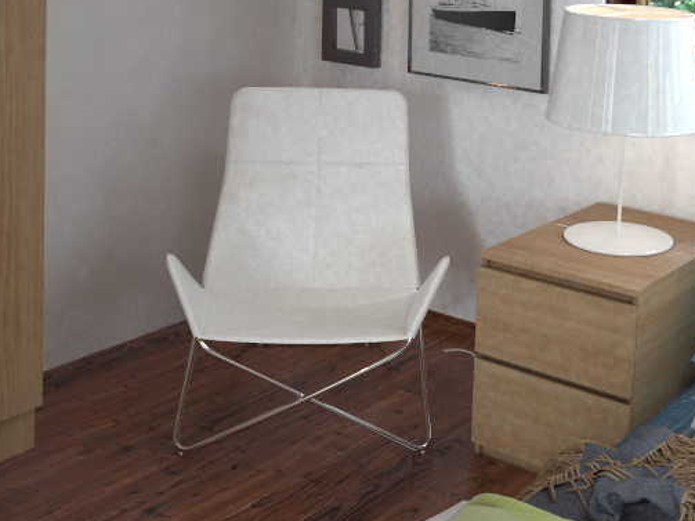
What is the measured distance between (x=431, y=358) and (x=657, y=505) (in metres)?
1.62

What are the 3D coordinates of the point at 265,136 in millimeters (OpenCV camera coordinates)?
(-234, -351, 3489)

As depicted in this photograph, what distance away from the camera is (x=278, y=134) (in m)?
3.49

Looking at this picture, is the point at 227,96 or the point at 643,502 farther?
the point at 227,96

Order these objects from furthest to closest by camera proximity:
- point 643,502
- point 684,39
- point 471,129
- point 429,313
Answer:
point 429,313
point 471,129
point 684,39
point 643,502

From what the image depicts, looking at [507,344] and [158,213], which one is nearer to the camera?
[507,344]

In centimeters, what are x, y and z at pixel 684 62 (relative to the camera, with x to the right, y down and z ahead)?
(81, -46, 282)

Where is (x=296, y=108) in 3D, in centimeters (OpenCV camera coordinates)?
(-15, -43, 348)

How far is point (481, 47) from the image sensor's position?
3.57m

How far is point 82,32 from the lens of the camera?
11.2ft

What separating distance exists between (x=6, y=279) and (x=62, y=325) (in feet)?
3.08

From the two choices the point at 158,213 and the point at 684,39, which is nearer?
the point at 684,39

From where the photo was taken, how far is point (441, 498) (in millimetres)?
2965

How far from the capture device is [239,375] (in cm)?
361

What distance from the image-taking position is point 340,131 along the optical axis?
3491 mm

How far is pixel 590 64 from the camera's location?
9.29ft

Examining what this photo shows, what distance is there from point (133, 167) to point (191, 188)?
253 millimetres

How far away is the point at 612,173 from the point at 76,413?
5.15 feet

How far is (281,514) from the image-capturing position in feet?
9.53

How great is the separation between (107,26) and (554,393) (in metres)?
1.62

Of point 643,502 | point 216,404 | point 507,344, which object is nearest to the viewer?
point 643,502

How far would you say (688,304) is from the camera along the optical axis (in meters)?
2.99

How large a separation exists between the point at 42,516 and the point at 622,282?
137 centimetres
